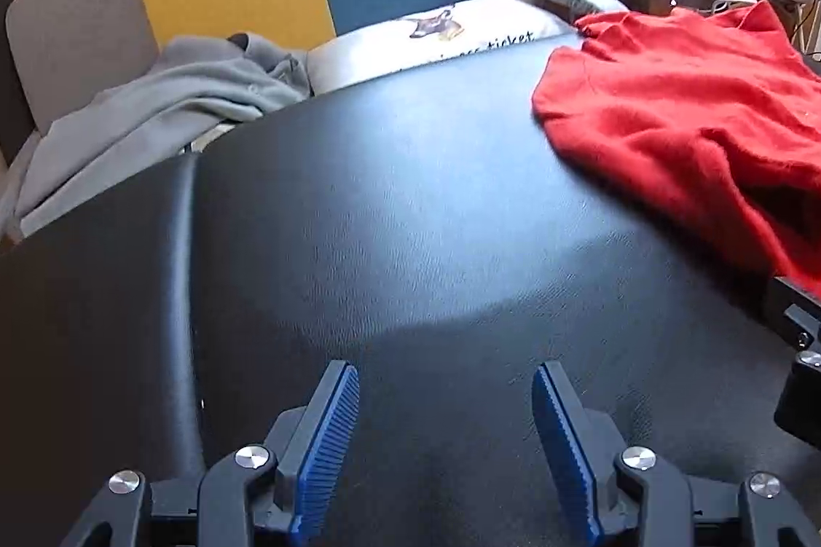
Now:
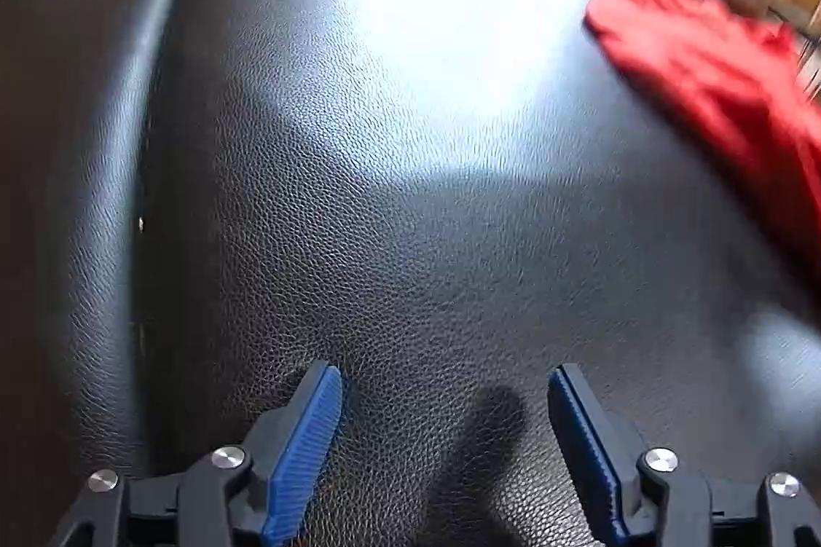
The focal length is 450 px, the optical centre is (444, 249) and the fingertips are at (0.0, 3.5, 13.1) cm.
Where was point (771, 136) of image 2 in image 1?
[702, 175]
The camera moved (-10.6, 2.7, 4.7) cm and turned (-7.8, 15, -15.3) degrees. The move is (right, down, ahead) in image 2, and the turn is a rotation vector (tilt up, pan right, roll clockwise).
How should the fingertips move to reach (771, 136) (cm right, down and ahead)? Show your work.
In image 1: (702, 175)
Lens distortion: too large to triangulate
Depth by eye ≈ 22.2 cm
Right of the camera ≈ 20.7 cm
Down from the camera ≈ -7.2 cm
From the fingertips = (right, down, depth) - fingertips = (20.7, -7.2, 22.2) - (0.0, 3.5, 13.1) = (20.7, -10.7, 9.1) cm
Between the fingers? no
